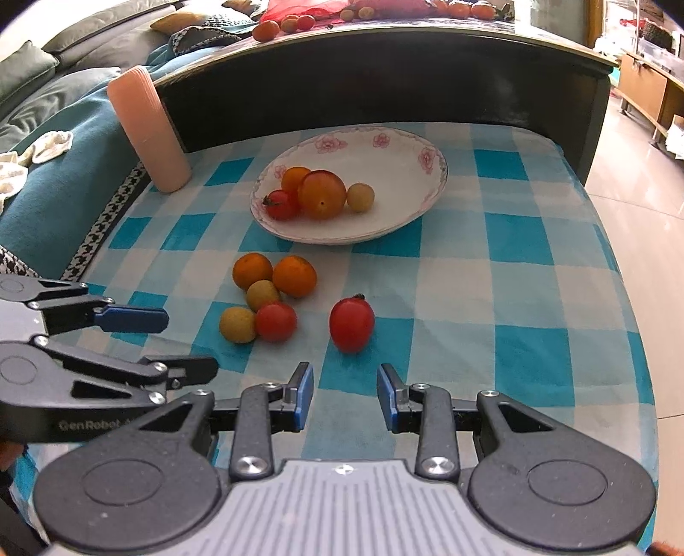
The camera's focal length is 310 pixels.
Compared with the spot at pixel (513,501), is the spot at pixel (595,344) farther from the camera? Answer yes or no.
Yes
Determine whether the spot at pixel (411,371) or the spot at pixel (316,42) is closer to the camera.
spot at pixel (411,371)
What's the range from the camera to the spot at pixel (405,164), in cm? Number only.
30.0
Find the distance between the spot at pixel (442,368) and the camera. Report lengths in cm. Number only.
19.2
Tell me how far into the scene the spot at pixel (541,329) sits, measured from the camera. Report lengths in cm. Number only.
18.9
